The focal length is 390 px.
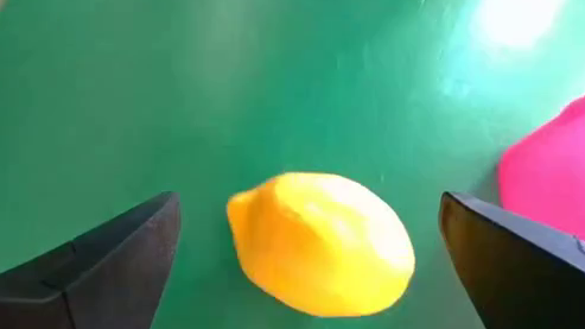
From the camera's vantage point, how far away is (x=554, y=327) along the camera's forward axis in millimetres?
71

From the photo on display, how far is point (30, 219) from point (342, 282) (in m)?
0.122

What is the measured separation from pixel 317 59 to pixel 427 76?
66mm

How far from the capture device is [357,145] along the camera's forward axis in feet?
0.645

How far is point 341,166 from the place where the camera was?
0.626 feet

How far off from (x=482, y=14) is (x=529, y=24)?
1.49 inches

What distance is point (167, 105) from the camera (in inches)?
6.93

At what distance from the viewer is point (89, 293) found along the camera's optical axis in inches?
2.55

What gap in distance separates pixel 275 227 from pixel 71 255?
62 mm

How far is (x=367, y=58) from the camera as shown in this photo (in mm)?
213

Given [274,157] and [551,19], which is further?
[551,19]

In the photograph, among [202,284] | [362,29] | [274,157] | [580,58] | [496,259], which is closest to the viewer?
[496,259]

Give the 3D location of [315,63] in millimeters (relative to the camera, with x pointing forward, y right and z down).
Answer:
(203, 12, -54)

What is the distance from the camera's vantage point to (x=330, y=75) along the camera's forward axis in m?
0.204

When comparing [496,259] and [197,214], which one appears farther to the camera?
[197,214]

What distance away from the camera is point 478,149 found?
216mm

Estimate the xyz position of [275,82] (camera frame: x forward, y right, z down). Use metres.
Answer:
(0.194, -0.008, -0.041)

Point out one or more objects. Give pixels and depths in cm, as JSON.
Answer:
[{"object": "lemon", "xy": [320, 244], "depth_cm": 11.7}]
